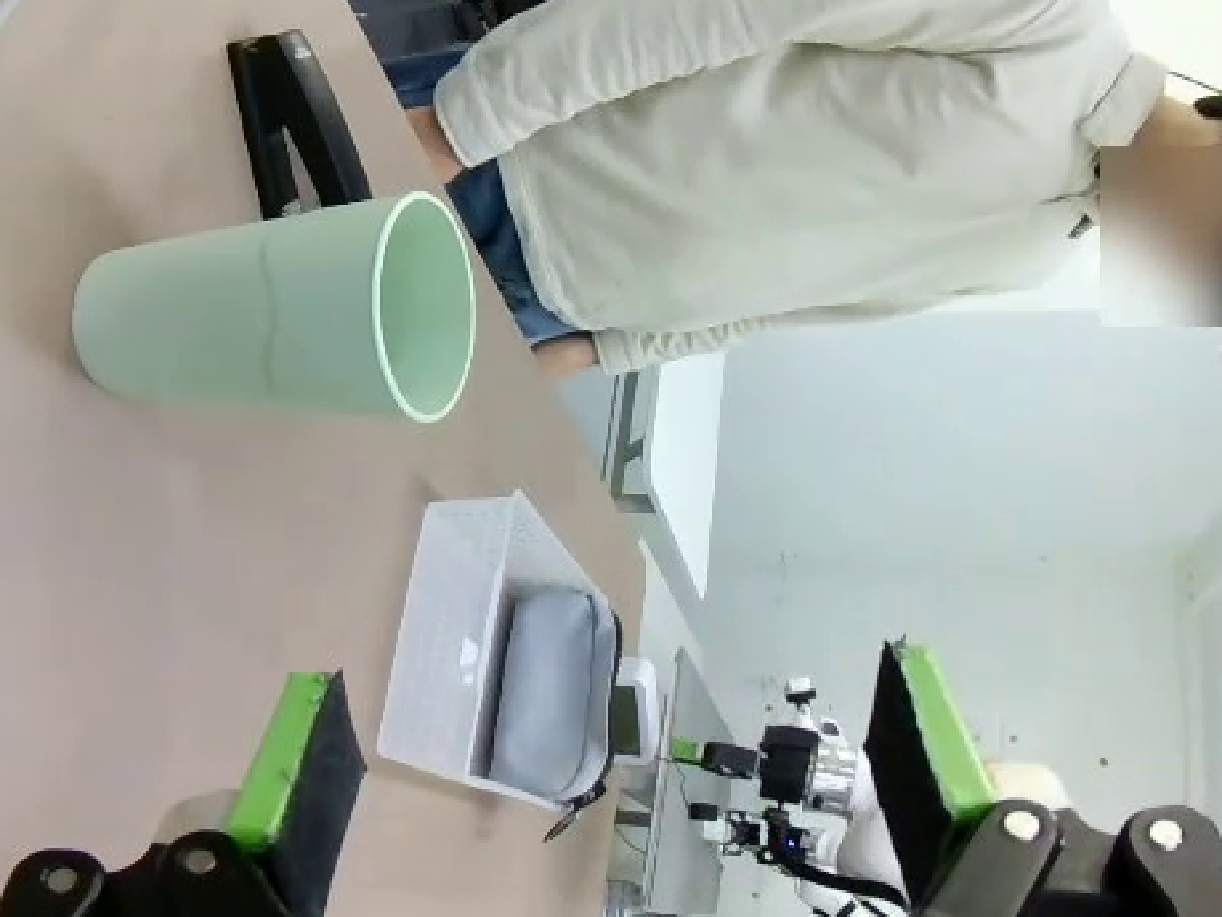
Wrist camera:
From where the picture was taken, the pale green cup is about 324 millimeters away.
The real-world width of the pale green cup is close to 71 millimeters.
